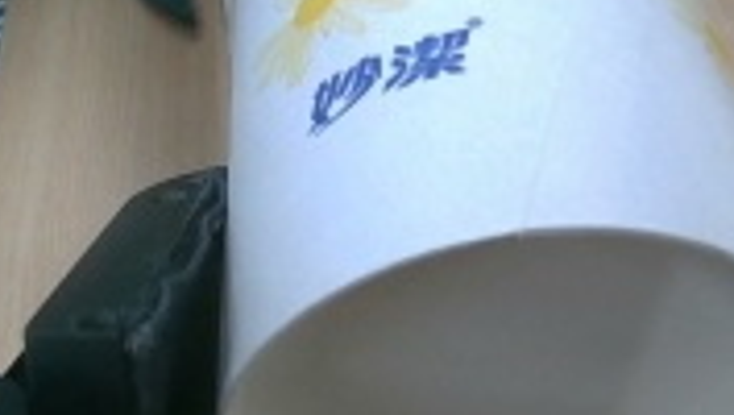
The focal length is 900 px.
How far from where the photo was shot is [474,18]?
0.075 metres

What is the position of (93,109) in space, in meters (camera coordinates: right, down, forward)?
(-0.085, -0.031, 0.286)

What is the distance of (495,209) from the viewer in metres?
0.063

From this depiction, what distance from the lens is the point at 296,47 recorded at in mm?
84

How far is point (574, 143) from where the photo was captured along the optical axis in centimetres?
6.6

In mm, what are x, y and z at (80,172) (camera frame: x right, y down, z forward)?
(-85, -11, 273)

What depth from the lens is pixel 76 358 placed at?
67mm

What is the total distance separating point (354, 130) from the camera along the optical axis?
72mm

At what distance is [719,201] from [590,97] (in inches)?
0.49

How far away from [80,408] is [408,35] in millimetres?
39

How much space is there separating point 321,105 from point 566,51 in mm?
21

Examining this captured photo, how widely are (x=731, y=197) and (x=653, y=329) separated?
0.012m

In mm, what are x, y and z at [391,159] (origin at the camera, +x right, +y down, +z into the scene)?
(2, -4, 68)

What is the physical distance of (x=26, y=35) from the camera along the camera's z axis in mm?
315

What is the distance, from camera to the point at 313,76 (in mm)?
80

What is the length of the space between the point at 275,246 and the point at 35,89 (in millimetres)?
252

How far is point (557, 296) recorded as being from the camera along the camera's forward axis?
0.066 meters
